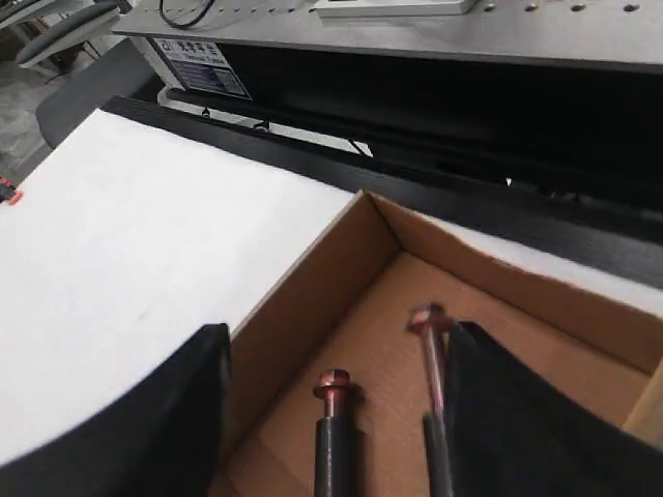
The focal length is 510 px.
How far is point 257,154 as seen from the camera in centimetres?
41.4

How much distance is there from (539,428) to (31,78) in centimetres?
252.6

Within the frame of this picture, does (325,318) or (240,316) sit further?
(240,316)

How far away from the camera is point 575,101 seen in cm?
28.1

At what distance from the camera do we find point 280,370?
0.26 metres

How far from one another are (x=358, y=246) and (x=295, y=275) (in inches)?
1.58

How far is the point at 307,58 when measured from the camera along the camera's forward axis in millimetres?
403

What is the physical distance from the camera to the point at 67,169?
547 mm

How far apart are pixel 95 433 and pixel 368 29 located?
331 mm

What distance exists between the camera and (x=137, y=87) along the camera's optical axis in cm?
129.4

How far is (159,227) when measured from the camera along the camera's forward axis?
16.11 inches

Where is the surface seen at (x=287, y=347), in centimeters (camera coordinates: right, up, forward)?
(-2.2, -6.2, 26.0)

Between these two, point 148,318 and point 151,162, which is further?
point 151,162

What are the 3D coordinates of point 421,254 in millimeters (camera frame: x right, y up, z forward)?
(49, -15, 274)

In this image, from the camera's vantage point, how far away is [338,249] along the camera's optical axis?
0.26 metres

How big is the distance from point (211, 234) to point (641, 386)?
278 mm

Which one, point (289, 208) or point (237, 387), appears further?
point (289, 208)

